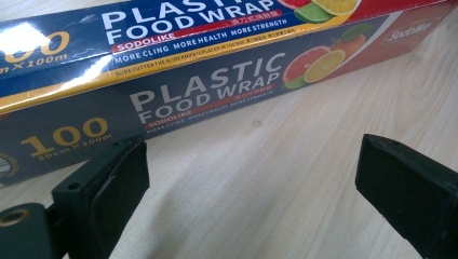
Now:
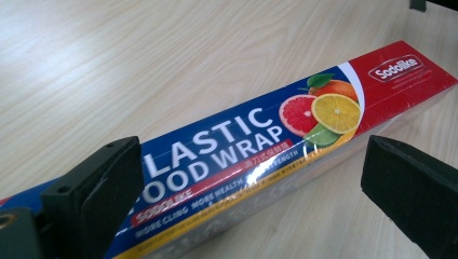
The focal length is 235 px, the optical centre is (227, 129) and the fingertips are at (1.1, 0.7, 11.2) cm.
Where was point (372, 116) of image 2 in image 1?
[369, 5]
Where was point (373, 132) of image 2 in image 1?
[368, 25]
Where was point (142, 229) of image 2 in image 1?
[121, 56]
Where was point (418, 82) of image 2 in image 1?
out of view
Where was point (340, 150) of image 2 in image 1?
[331, 34]
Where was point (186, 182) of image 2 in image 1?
[170, 28]
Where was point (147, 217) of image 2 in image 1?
[127, 47]
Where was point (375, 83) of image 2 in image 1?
out of view
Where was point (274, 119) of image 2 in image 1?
out of view
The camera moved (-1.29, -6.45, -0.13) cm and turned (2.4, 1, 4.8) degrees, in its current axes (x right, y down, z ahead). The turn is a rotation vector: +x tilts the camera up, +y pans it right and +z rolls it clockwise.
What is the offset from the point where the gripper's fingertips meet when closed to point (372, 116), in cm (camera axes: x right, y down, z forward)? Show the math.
In image 1: (369, 5)
Lens distortion: small
Corrected for the turn = (369, 5) rotated by (-2.4, -1, -4.8) degrees = (350, 8)
Disparity in y = 8 - 116 = -108 px
Pixels from centre = 8 - 129 = -121 px
Depth = (focal length * move down - pixels from centre * move ahead) / disparity = (235 * (-6.45) - (-121) * (-0.13)) / (-108) = (-1515.75 - 15.73) / (-108) = -1531.48 / (-108) = 14.2 cm
Right of the camera = (x - centre x) * depth / focal length = (372 - 227) * 14.2 / 235 = 8.8 cm
Down from the camera = (y - centre y) * depth / focal length = (116 - 129) * 14.2 / 235 = -0.8 cm
From the fingertips = (right, down, depth) - fingertips = (8.8, -0.8, 14.2) - (1.1, 0.7, 11.2) = (7.7, -1.5, 3.0) cm
Would the fingertips close on that exact spot? no
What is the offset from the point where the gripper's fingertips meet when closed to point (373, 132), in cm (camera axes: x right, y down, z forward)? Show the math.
In image 1: (368, 25)
Lens distortion: small
Corrected for the turn = (368, 25) rotated by (-2.4, -1, -4.8) degrees = (351, 27)
Disparity in y = 27 - 132 = -105 px
Pixels from centre = 27 - 129 = -102 px
Depth = (focal length * move down - pixels from centre * move ahead) / disparity = (235 * (-6.45) - (-102) * (-0.13)) / (-105) = (-1515.75 - 13.26) / (-105) = -1529.01 / (-105) = 14.6 cm
Right of the camera = (x - centre x) * depth / focal length = (373 - 227) * 14.6 / 235 = 9.1 cm
Down from the camera = (y - centre y) * depth / focal length = (132 - 129) * 14.6 / 235 = 0.2 cm
From the fingertips = (right, down, depth) - fingertips = (9.1, 0.2, 14.6) - (1.1, 0.7, 11.2) = (8.0, -0.5, 3.4) cm
Would the fingertips close on that exact spot? no
